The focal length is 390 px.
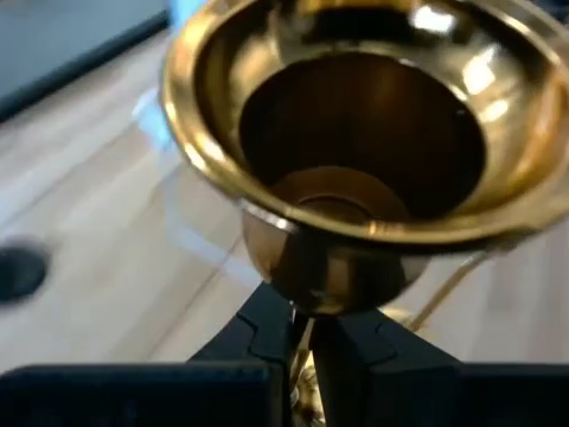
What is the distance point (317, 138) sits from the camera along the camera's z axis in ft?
0.292

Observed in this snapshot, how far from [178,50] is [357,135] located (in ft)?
0.142

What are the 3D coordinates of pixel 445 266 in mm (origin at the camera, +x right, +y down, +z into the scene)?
(182, 60, 446)

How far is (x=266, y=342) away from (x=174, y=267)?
0.320 meters

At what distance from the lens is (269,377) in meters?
0.037

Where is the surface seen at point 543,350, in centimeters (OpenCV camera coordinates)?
(27.0, 14.3, 41.1)

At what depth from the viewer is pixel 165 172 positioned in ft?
1.402

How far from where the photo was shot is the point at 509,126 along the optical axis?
0.074 meters

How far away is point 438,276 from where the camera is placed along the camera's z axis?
1.424 ft

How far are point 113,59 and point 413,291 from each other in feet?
1.600

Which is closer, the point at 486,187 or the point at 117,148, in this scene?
the point at 486,187

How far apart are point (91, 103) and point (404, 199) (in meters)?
0.477

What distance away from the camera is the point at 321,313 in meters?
0.075

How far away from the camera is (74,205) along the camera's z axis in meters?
0.378

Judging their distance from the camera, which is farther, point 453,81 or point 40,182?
point 40,182

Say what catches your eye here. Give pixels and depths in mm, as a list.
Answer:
- cup (385, 119): 87 mm

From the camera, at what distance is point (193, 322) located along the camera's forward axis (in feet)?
1.120
